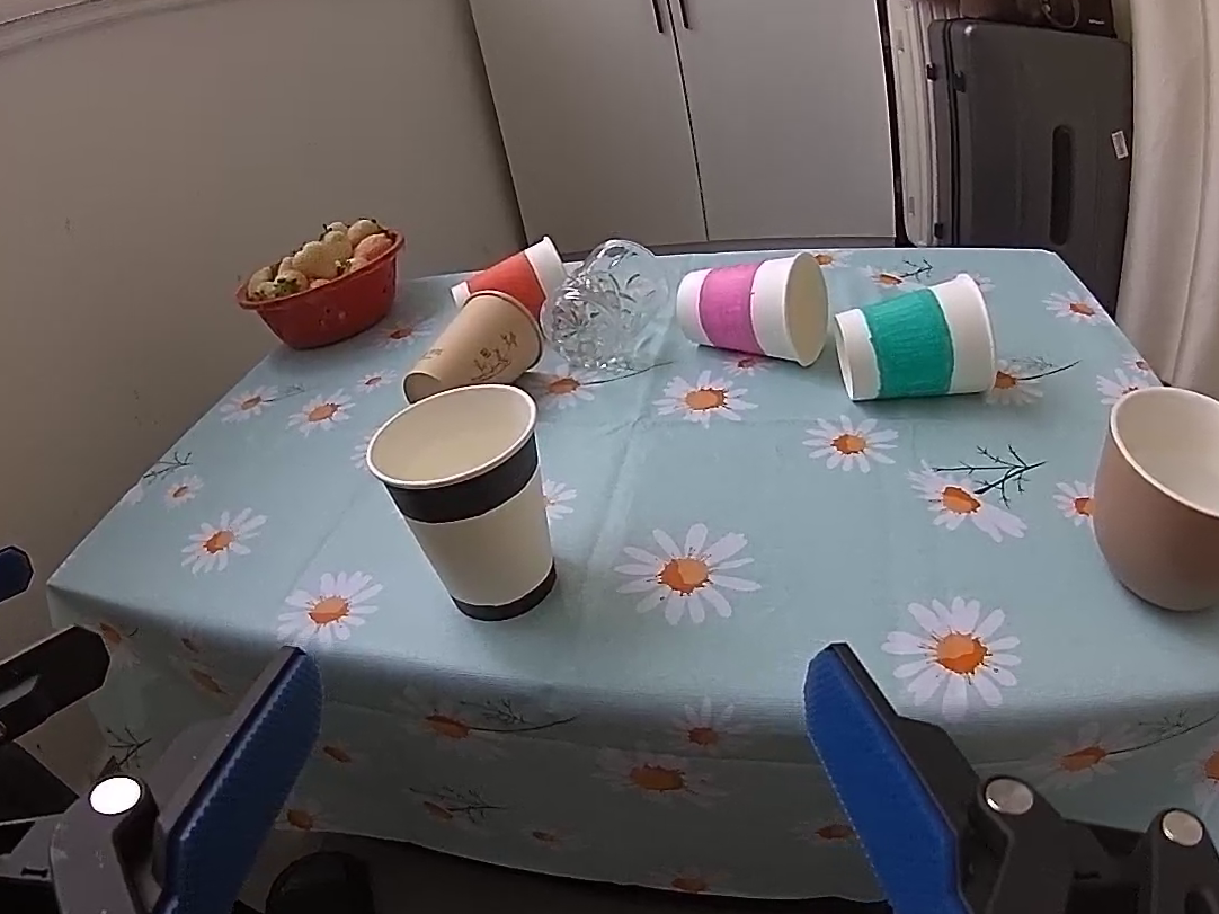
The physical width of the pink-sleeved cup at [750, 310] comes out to 64mm.
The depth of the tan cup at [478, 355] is 456mm.
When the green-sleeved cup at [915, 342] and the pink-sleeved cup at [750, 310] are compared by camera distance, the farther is the pink-sleeved cup.
